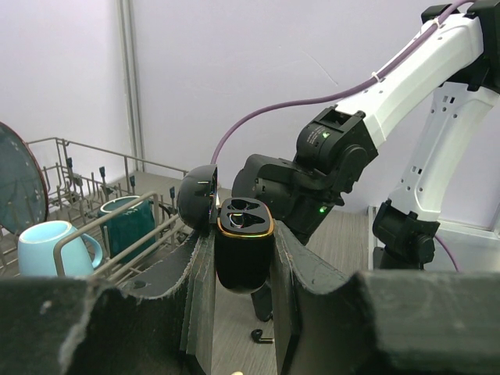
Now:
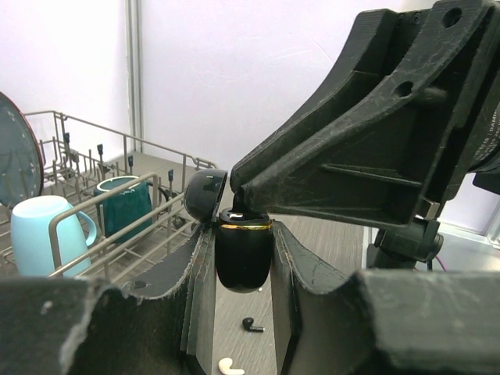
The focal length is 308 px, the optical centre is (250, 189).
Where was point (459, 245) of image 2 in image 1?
[467, 242]
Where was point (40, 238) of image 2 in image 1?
[46, 263]
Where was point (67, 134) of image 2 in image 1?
[70, 159]
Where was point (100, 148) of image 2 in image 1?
[102, 170]
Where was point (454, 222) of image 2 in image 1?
[459, 219]
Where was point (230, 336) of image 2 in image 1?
[239, 349]
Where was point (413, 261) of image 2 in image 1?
[417, 262]
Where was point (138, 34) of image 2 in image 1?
[134, 57]
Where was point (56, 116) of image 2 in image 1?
[58, 142]
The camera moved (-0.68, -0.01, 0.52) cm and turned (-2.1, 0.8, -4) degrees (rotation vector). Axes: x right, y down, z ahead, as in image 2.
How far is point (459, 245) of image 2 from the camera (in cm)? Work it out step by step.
Match in image 1: (467, 242)
Lens distortion: small
Without the rotation = (467, 242) rotated by (2.1, -0.8, 4) degrees = (456, 245)
Shift in x = 456 - 459 = -3 px, too small to triangulate
Depth by eye ≈ 68.5 cm
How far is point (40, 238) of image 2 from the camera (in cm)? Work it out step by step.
Match in image 1: (46, 263)
Lens distortion: small
Without the rotation = (46, 263) rotated by (2.1, -0.8, 4) degrees = (37, 237)
Shift in x = 37 - 40 = -3 px, too small to triangulate
Depth by eye ≈ 35.9 cm
